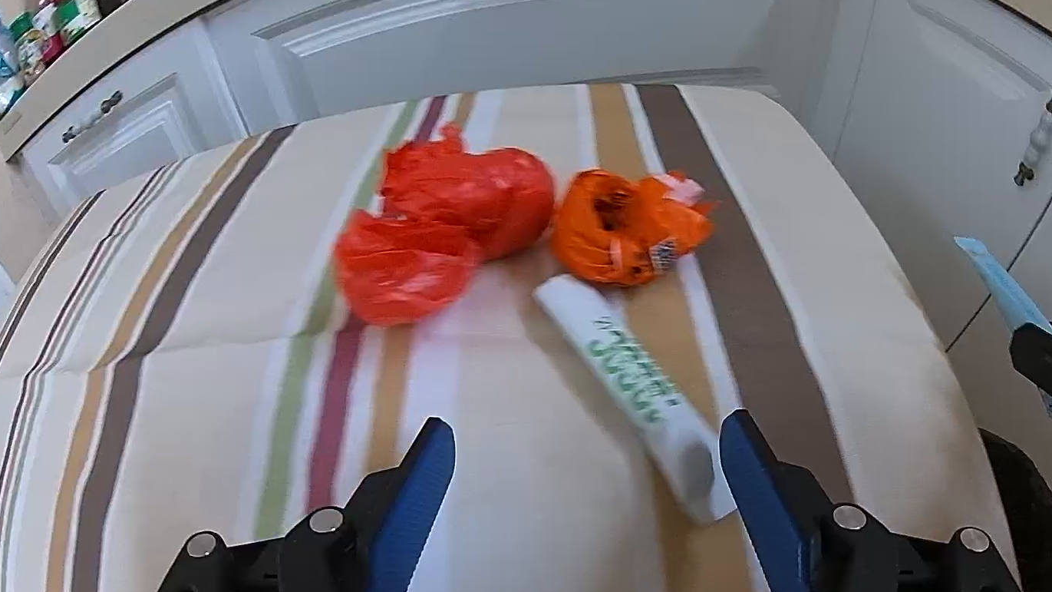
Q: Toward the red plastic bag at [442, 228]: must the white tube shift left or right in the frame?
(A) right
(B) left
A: (B)
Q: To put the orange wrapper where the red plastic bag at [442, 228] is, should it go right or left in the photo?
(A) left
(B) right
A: (A)
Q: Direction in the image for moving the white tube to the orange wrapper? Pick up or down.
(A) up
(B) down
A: (A)
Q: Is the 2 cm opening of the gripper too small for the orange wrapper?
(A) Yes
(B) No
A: (A)
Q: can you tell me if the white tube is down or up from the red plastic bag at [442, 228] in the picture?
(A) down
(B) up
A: (A)
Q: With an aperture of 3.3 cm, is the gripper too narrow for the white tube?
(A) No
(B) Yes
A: (A)
